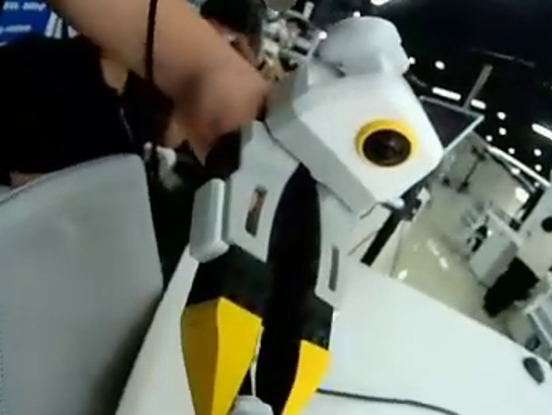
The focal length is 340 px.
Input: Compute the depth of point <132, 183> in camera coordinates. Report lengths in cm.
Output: around 31.9cm
